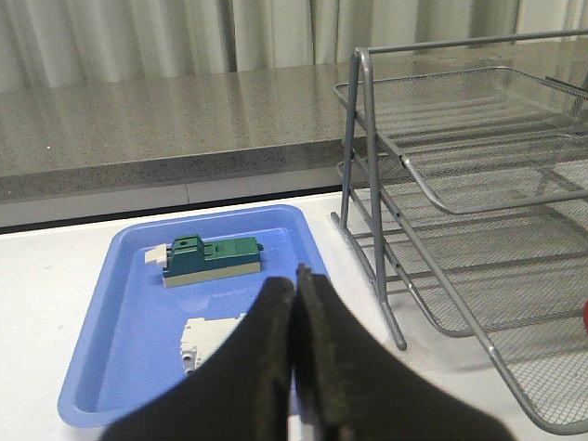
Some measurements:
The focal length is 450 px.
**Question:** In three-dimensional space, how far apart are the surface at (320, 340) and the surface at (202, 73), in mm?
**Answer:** 1390mm

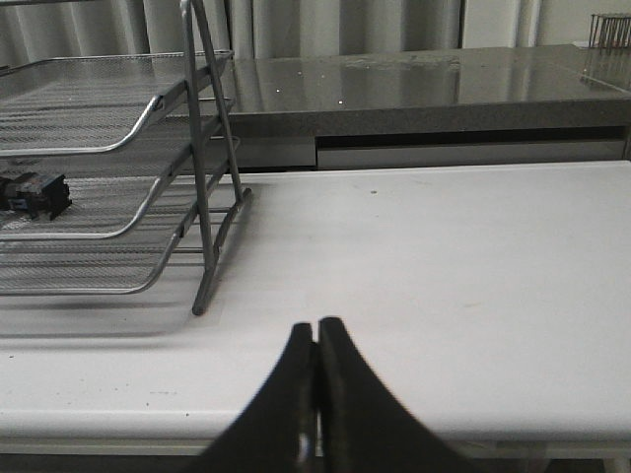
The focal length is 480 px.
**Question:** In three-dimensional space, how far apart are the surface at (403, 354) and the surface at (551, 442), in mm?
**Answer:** 113mm

